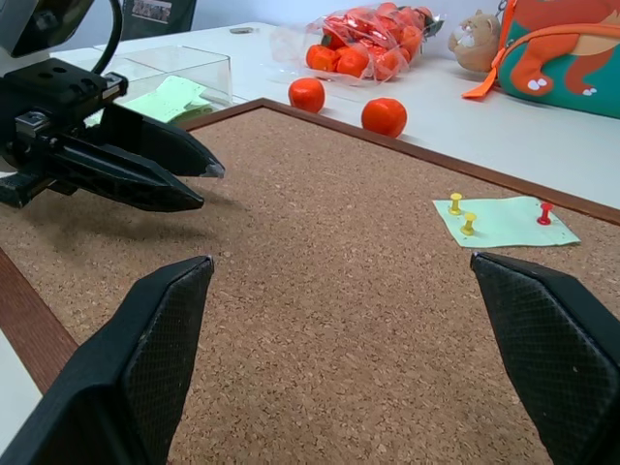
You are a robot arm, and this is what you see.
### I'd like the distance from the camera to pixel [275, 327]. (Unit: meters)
0.163m

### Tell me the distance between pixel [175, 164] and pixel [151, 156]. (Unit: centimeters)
1.6cm

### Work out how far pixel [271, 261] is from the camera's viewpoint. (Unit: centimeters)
19.9cm

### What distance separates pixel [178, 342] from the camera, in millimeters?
77mm

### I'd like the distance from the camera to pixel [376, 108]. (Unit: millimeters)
345mm

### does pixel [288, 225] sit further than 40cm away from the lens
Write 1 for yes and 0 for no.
0

